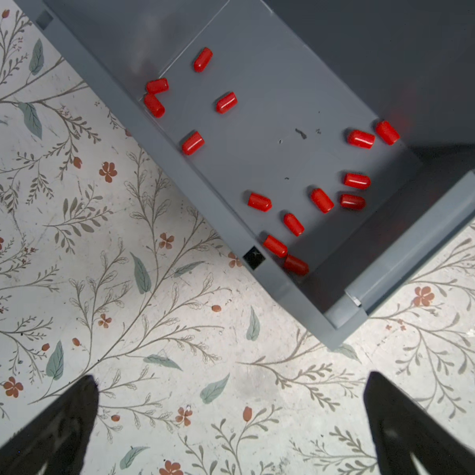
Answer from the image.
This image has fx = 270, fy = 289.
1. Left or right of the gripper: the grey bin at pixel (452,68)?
Right, judging by the image.
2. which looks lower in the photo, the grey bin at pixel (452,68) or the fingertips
In the photo, the fingertips appear lower than the grey bin at pixel (452,68).
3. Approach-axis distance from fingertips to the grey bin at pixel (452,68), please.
3.9 inches ahead.
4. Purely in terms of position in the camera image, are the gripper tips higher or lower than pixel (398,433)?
In the camera image, the gripper tips appear higher than pixel (398,433).
